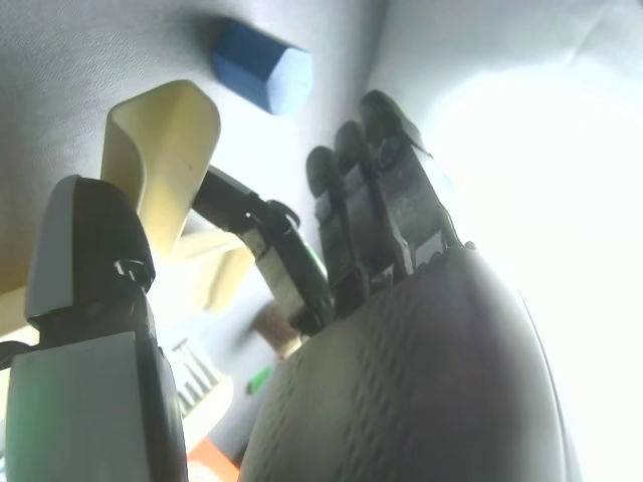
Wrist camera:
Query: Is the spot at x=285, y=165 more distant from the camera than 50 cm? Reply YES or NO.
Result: NO.
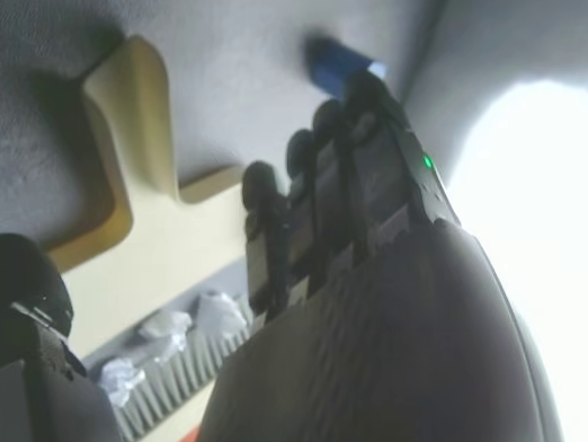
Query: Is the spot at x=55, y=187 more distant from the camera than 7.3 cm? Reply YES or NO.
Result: YES.
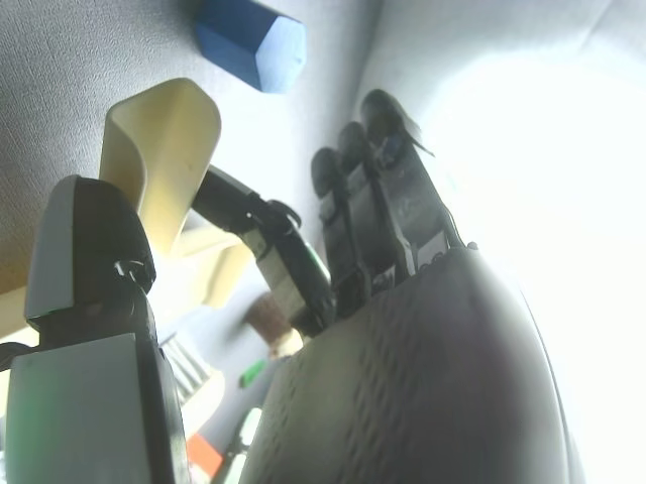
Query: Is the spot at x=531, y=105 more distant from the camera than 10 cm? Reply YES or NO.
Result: YES.
